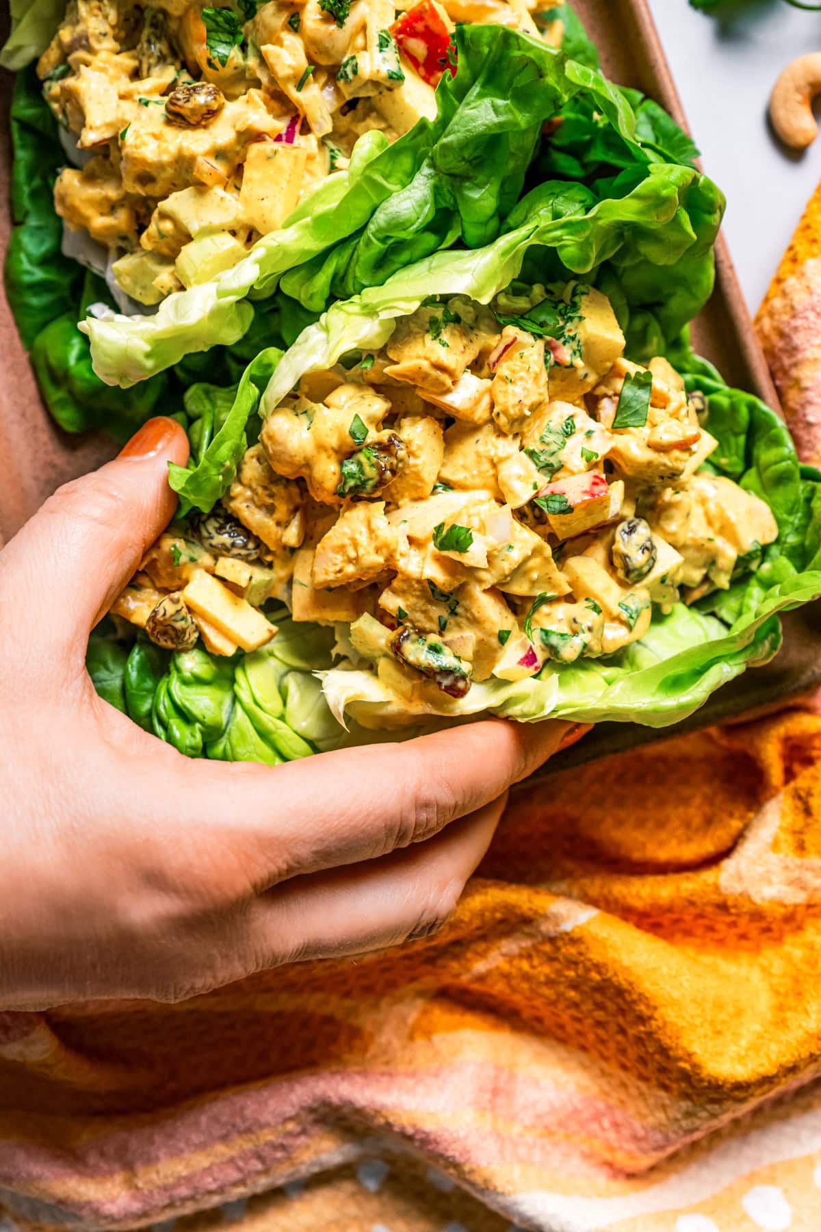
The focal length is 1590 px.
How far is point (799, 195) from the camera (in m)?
0.41
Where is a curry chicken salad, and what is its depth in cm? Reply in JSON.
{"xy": [463, 504], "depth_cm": 32.4}
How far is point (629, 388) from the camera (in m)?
0.33
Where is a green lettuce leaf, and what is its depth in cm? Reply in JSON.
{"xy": [386, 198], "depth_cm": 31.9}
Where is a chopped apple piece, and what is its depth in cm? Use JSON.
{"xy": [228, 612], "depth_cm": 33.2}
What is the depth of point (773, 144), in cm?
41.3
